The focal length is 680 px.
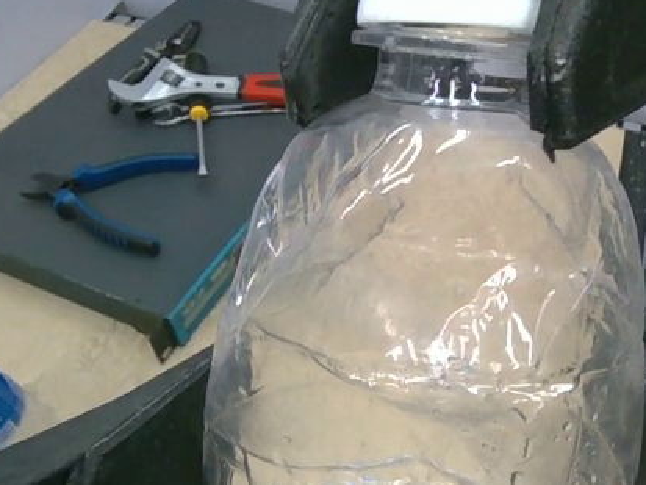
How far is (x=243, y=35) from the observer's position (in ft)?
2.735

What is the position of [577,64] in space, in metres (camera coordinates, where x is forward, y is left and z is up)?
(0.079, -0.031, 0.022)

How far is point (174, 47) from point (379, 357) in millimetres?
772

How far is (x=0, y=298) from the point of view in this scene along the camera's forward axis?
65.7 cm

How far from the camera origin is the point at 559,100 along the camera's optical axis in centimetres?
8.0

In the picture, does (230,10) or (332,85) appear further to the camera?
(230,10)

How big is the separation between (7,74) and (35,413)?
1.484 feet

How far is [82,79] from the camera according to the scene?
0.787 metres

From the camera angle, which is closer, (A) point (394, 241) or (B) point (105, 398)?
(A) point (394, 241)

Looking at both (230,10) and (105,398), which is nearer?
(105,398)

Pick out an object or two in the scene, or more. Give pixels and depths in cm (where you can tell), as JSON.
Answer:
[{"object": "white collar ring", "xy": [449, 3]}, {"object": "crinkled bottle", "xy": [421, 338], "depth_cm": 8.4}]

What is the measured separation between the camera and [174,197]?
660 mm

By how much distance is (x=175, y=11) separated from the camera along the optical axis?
0.872m

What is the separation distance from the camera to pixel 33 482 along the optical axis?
3.23 inches

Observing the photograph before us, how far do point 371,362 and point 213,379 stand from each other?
0.111ft

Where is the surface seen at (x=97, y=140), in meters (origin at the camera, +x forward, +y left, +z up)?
(0.717, 0.216, 0.101)

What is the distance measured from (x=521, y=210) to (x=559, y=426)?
2.9 centimetres

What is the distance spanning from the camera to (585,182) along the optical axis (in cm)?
9.1
